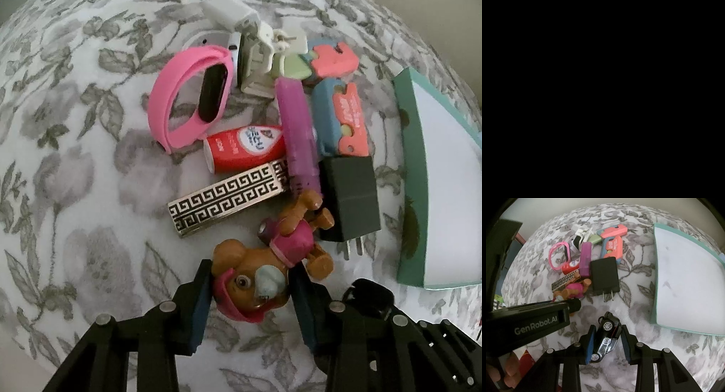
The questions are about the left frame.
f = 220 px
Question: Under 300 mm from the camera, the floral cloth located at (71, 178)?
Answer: Yes.

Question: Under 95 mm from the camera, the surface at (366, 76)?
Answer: No.

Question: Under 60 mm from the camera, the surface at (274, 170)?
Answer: No.

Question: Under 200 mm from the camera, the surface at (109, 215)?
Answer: Yes.

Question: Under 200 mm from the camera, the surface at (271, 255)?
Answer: Yes.

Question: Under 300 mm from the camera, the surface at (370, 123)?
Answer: Yes.

